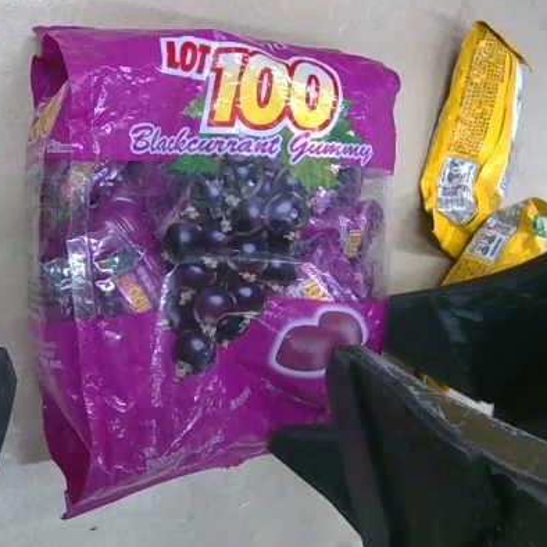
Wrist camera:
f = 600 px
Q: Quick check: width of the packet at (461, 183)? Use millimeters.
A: Best guess: 43 mm.
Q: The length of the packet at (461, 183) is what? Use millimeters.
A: Best guess, 117 mm.
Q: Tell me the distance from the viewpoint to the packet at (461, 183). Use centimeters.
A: The packet at (461, 183) sits about 32.4 cm away.
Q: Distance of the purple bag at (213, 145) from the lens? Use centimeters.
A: Roughly 19.8 cm from the viewpoint.
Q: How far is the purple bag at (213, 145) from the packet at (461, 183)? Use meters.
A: Around 0.186 m, point to point.
